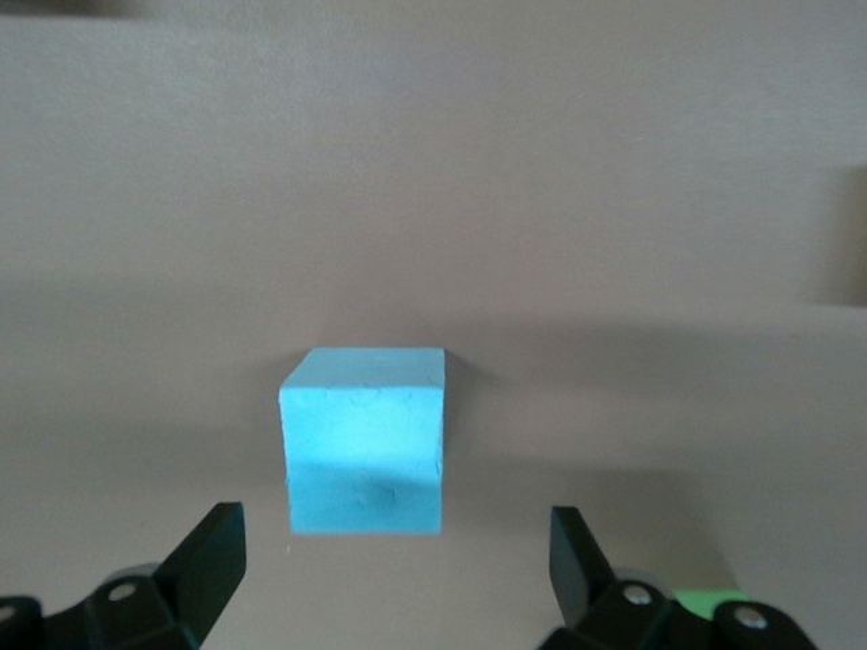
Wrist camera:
> How much must you move, and which ways, to put your fingers on the block @ column 359, row 406?
Options: 0.015 m to the left, 0.030 m up, 0.020 m forward | 0.015 m to the left, 0.030 m down, 0.020 m forward
0.015 m to the left, 0.030 m up, 0.020 m forward
